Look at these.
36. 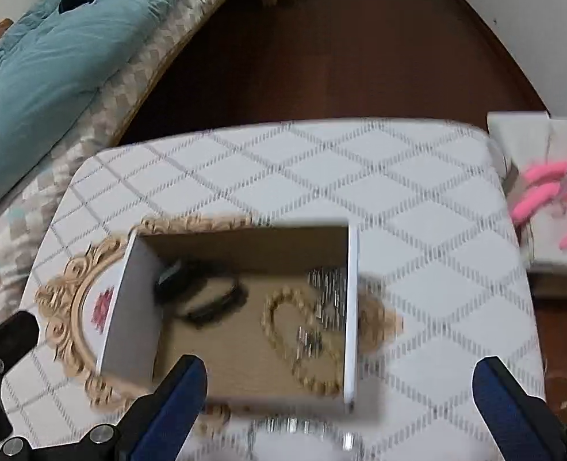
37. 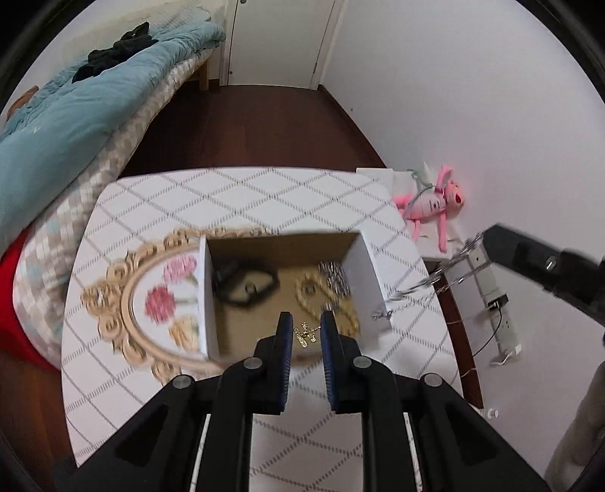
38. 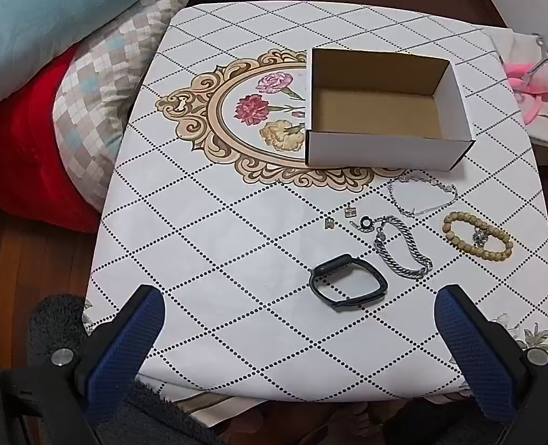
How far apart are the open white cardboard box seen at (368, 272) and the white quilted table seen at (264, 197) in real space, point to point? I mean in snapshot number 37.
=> distance from the open white cardboard box seen at (368, 272) to the white quilted table seen at (264, 197) is roughly 20.4 cm
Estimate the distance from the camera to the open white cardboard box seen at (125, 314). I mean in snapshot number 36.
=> Judging by eye, the open white cardboard box seen at (125, 314) is 25.3 cm from the camera.
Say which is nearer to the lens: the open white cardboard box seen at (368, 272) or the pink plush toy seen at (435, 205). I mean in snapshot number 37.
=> Out of the open white cardboard box seen at (368, 272) and the pink plush toy seen at (435, 205), closest to the camera is the open white cardboard box.
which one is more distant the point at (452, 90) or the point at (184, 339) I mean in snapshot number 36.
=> Of the point at (452, 90) and the point at (184, 339), the one with the larger depth is the point at (452, 90).
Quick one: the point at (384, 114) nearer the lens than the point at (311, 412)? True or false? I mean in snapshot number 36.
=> False
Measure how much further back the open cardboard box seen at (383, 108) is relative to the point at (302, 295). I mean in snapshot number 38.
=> The open cardboard box seen at (383, 108) is farther from the camera than the point at (302, 295) by 5.7 cm.
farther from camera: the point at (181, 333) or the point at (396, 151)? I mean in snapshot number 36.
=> Of the point at (181, 333) and the point at (396, 151), the one sitting further away is the point at (396, 151).
